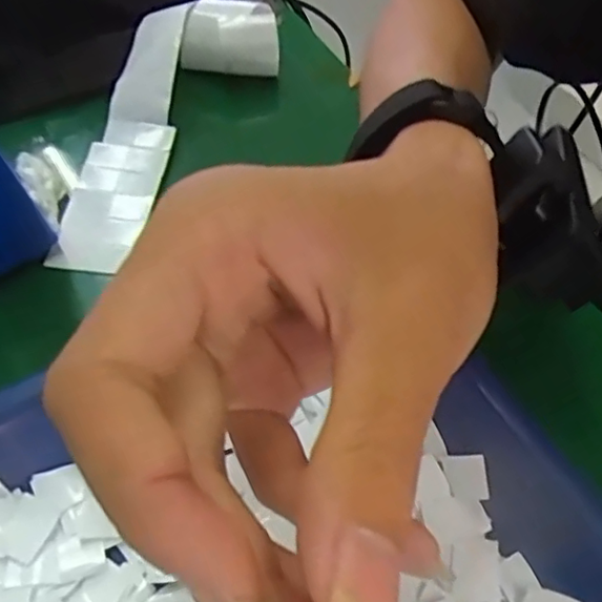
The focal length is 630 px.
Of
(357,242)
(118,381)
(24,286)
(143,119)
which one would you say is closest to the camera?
(118,381)

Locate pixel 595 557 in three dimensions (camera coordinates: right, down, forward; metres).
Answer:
(0.097, 0.085, 0.206)

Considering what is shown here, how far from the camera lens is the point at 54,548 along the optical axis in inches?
8.51

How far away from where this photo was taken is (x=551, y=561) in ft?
0.67

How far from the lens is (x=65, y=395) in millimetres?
106

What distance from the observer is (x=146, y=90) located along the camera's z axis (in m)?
0.33

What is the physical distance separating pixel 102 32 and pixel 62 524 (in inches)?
10.01

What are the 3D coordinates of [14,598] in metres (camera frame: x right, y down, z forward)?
(-0.092, 0.096, 0.203)

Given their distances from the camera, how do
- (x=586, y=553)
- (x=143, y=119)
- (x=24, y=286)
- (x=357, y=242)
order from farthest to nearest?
(x=143, y=119) → (x=24, y=286) → (x=586, y=553) → (x=357, y=242)

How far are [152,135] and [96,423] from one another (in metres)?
0.25

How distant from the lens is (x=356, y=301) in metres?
0.13

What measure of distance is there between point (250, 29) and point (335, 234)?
0.25 meters

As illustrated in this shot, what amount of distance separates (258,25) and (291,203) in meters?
0.25

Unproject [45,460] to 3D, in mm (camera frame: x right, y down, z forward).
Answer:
(-92, 57, 227)

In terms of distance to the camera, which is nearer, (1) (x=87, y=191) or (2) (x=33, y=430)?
(2) (x=33, y=430)

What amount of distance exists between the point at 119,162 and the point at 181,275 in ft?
0.74

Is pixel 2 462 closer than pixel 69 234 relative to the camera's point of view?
Yes

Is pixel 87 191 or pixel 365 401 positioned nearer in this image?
pixel 365 401

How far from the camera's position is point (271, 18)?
34.1 centimetres

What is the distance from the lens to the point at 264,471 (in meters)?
0.15

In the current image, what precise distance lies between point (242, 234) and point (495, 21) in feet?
0.77

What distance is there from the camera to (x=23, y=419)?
22.1 centimetres

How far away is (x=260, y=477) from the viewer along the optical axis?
15.3 centimetres
